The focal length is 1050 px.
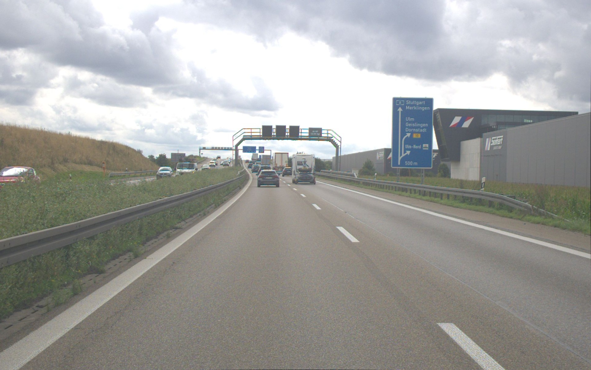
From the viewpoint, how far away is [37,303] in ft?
39.1

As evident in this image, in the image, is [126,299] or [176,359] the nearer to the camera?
[176,359]

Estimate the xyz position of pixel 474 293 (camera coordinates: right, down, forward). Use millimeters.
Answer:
(2262, 1395, 13160)

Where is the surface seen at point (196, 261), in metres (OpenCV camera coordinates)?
(-1.62, 1.33, 17.64)

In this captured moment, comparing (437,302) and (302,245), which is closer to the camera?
(437,302)

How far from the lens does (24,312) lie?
1136 cm

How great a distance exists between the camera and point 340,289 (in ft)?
44.8

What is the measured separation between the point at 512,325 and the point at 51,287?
5658 millimetres

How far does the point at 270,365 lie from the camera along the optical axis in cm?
832

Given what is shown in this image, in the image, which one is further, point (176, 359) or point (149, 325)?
point (149, 325)

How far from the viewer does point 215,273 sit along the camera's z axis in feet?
51.4

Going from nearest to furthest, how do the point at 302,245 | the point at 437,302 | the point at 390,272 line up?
1. the point at 437,302
2. the point at 390,272
3. the point at 302,245

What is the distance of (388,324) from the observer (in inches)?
414

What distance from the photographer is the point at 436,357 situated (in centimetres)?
868

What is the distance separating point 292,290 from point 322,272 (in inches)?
96.9

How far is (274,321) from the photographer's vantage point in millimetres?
10679

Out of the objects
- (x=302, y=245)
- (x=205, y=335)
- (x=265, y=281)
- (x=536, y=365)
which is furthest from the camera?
(x=302, y=245)

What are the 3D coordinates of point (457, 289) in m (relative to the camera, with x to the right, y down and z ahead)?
(2.11, 1.39, 13.62)

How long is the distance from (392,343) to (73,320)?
3437 millimetres

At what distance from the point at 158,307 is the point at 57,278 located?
234 centimetres

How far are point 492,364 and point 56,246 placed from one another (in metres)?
6.77

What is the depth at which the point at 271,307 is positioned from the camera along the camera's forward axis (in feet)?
38.5

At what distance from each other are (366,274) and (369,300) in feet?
10.0
